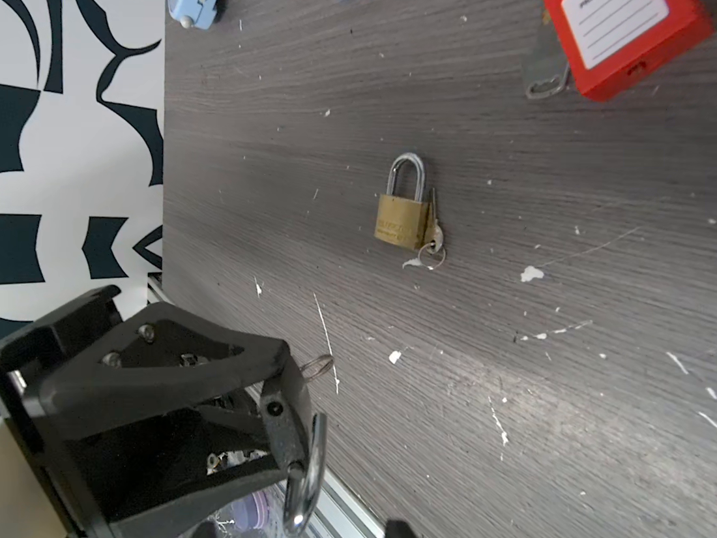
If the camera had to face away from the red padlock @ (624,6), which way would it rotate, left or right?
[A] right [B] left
B

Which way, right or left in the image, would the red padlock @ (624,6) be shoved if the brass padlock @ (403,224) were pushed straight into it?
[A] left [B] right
B

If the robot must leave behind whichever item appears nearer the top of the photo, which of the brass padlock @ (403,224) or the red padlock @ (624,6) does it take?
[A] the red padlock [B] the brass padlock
B

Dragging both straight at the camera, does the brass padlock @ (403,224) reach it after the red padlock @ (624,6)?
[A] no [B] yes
B

